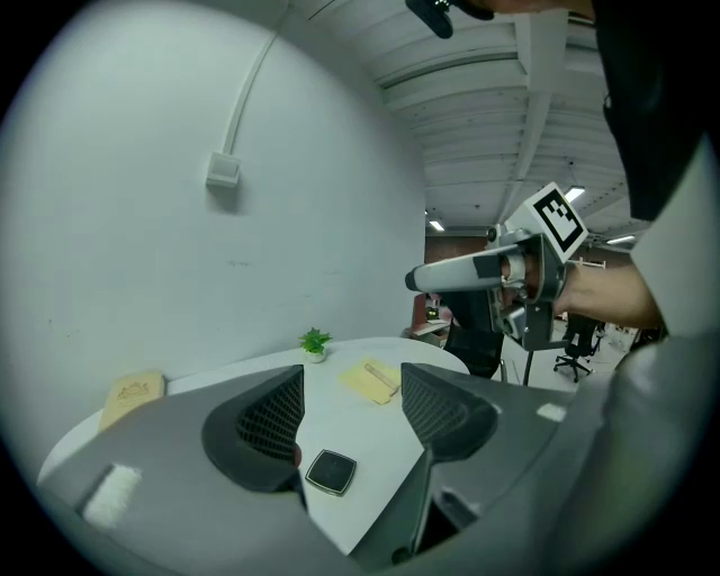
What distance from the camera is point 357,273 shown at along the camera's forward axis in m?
0.921

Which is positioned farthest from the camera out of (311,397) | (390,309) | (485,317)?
(390,309)

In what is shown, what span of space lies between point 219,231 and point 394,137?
1.464 m

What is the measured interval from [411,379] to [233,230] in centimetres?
55.8

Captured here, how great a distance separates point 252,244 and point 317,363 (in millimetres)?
431

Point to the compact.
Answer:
(332, 471)

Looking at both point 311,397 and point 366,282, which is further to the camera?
point 366,282

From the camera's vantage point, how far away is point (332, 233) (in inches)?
29.27

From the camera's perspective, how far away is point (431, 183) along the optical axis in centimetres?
254.4

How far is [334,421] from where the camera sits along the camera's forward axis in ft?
0.988

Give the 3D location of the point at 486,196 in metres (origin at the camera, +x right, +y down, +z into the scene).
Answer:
(2.691, -1.826, 2.733)

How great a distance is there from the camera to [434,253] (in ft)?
15.906

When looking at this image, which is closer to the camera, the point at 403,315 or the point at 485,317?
the point at 485,317

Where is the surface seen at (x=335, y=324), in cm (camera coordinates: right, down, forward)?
(-9.7, 19.6, 82.3)

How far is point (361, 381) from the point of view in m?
0.423

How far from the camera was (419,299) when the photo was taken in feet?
6.168

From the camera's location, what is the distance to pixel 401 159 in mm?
1232

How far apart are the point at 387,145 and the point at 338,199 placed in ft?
2.559
